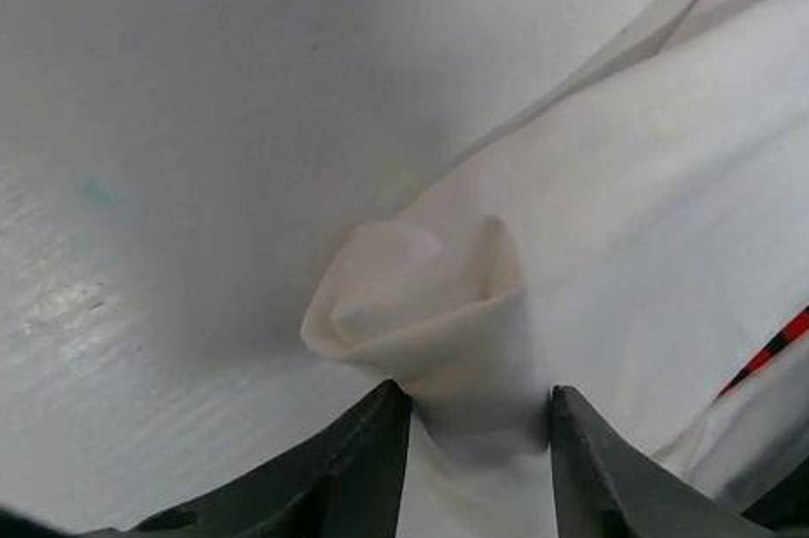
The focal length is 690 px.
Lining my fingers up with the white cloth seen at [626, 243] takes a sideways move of 37 millimetres to the right.
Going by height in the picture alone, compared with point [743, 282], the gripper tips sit lower.
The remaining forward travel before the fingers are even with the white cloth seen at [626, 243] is 48 millimetres.
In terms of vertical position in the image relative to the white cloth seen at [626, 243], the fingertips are further down.
